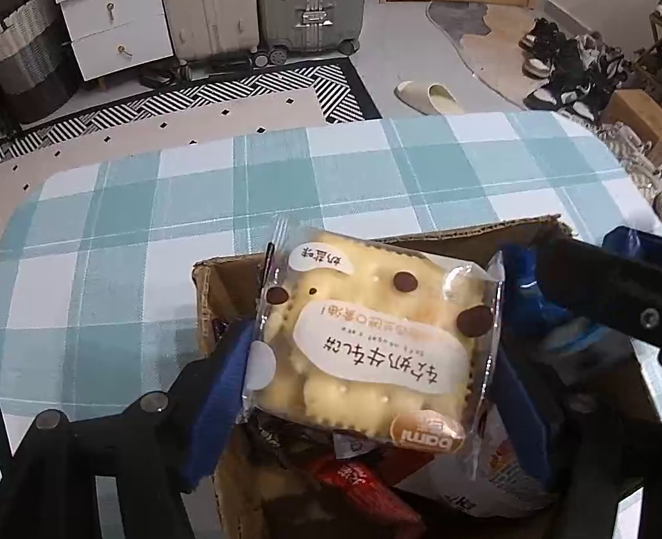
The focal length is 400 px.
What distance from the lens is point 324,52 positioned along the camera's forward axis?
133.3cm

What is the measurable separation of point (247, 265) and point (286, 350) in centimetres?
9.2

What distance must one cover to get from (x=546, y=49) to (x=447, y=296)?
1817 millimetres

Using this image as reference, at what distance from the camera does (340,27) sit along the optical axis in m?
1.208

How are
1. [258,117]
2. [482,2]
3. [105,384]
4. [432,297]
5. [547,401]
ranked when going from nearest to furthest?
[547,401] → [432,297] → [105,384] → [258,117] → [482,2]

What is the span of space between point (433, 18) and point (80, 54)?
1.590 meters

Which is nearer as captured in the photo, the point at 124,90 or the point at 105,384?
the point at 105,384

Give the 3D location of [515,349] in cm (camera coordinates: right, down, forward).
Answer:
(5.0, 2.3, 10.0)

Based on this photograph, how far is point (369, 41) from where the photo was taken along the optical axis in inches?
56.35

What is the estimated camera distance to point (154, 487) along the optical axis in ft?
0.187

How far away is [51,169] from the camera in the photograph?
3.397ft

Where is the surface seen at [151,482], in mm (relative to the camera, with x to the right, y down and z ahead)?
(-33, 39, 58)

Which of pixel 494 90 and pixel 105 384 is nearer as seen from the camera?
pixel 105 384

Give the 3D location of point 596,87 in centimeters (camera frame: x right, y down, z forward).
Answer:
(101.9, -68.4, 115.0)

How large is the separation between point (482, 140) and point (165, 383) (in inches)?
15.27

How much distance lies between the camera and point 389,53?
1389 mm

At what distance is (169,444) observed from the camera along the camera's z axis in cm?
7.0

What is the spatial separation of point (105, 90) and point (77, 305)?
1.373 metres

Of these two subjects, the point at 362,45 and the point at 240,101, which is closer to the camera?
the point at 240,101

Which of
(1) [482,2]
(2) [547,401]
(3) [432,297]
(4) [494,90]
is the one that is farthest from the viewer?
(1) [482,2]

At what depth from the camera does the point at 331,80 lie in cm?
124.0

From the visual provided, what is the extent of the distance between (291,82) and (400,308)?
1.292 m

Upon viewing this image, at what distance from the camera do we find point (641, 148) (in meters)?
0.926
